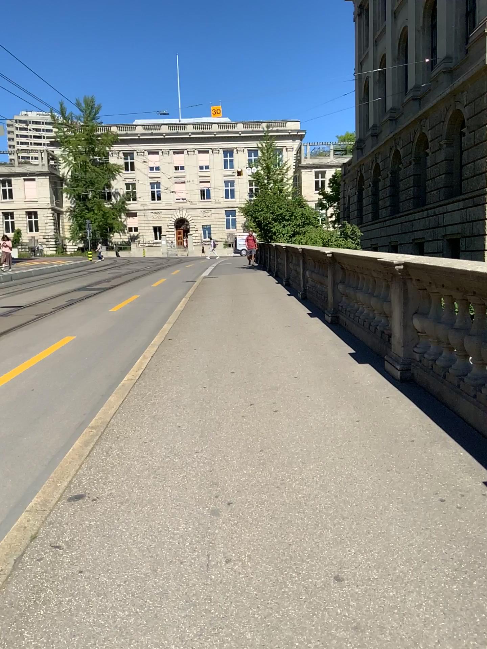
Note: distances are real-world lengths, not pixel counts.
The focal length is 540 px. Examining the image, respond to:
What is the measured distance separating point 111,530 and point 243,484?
2.48 feet

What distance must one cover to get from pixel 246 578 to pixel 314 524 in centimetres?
48

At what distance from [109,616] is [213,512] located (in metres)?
0.79

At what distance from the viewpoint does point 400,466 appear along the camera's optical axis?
3039 mm

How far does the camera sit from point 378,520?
2.52 m

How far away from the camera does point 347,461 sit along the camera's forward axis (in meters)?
3.15

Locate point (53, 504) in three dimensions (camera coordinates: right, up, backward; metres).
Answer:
(-1.01, -0.97, -2.87)

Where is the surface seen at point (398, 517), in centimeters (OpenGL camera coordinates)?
(72, -91, -253)

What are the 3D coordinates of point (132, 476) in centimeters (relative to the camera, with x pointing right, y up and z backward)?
(-65, -88, -311)

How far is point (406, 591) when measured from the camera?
203 cm

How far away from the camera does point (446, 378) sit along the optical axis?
3.98m

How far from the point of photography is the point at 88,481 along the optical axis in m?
3.07

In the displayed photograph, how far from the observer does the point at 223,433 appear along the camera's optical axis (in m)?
3.63

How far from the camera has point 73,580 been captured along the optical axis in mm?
2227

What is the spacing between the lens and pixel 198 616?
1.98 m
